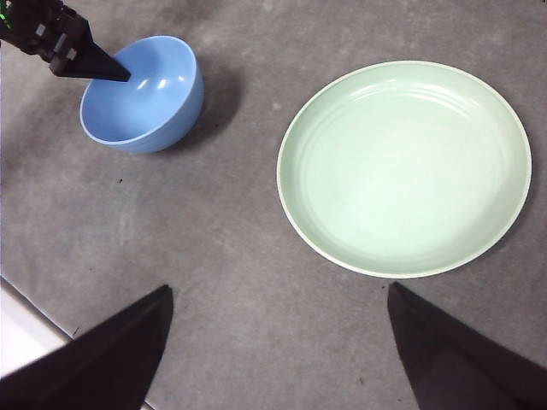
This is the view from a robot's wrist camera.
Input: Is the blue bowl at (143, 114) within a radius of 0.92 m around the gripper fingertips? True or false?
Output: true
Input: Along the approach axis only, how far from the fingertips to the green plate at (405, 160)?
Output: approximately 0.227 m
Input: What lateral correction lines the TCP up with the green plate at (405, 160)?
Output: 0.110 m to the right
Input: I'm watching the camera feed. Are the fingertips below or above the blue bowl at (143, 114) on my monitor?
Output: below
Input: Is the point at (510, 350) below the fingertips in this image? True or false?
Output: true
